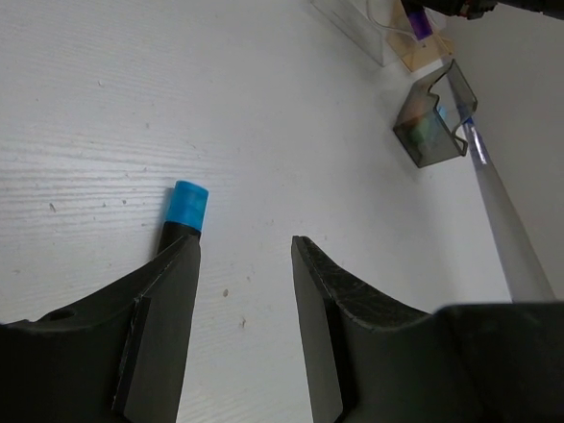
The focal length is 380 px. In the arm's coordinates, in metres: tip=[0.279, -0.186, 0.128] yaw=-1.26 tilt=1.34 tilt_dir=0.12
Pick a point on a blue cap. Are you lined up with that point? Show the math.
Blue cap: at (189, 198)
Spot straight below the gripper: (130, 284)
Offset right in the image ≈ 0.028 m
Offset up in the image ≈ 0.060 m
Image right, in the arm's axes = (cos(yaw), sin(yaw)) = (cos(-1.26), sin(-1.26)) = (0.306, -0.952)
Image up, in the arm's axes = (-sin(yaw), cos(yaw)) = (0.952, 0.306)
Move = offset right × image right + offset up × image up = 0.028 × (0.306, -0.952) + 0.060 × (0.952, 0.306) = (0.066, -0.008) m
New position = tip + move = (0.279, -0.186) + (0.066, -0.008) = (0.345, -0.194) m
Length of the move = √(0.066² + (-0.008)²) = 0.066 m
Lined up (within 0.02 m)? 0.066 ≥ 0.02, so no
